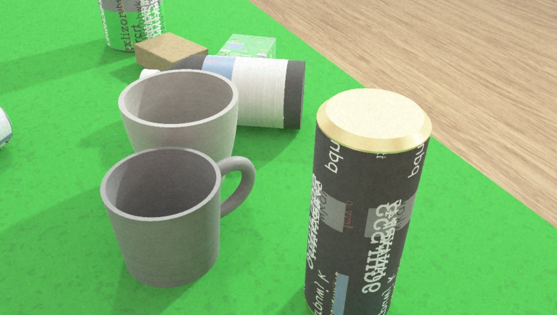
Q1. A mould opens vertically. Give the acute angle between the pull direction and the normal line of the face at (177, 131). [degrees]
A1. 87

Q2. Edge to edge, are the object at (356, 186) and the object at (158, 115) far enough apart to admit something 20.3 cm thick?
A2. No.

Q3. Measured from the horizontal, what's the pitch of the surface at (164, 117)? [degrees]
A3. 80

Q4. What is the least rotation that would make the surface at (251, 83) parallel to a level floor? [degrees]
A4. 47

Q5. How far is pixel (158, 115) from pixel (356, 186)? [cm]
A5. 22.8

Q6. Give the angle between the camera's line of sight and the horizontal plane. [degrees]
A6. 36

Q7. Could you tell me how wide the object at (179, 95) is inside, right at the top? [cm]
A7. 7.9

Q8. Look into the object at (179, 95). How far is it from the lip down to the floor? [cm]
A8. 6.9

